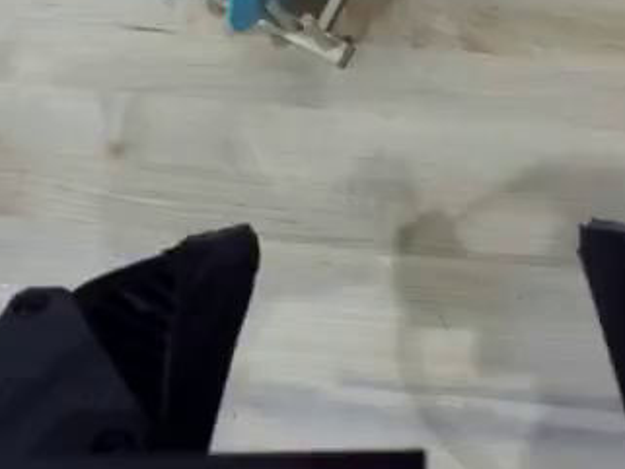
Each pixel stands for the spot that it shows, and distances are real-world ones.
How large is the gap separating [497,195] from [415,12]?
0.440ft

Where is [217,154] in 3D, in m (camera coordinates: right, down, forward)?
(-0.063, -0.054, 0.492)

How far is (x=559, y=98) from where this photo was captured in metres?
0.445

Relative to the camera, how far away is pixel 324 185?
47.8 cm

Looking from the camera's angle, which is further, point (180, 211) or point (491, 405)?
point (180, 211)

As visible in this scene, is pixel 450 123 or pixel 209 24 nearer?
pixel 450 123

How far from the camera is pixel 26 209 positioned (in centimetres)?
51.9

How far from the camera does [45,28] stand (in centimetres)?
51.6

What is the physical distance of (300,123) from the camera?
1.576ft

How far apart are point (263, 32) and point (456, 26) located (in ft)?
0.428

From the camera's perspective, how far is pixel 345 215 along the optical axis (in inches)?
18.70

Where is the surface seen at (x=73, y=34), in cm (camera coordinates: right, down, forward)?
(-16.4, -13.9, 51.2)

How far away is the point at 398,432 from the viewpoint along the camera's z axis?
470 millimetres

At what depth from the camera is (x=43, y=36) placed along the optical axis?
0.516 meters

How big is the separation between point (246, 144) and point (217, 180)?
0.031m

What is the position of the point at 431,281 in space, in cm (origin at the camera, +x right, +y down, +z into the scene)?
(7.8, 3.1, 46.4)

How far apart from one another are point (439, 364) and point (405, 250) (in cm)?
7.8

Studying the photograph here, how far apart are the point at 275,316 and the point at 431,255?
111mm

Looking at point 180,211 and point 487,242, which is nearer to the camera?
point 487,242

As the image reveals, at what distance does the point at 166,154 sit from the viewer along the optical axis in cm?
49.9

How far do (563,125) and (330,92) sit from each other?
15.6 centimetres
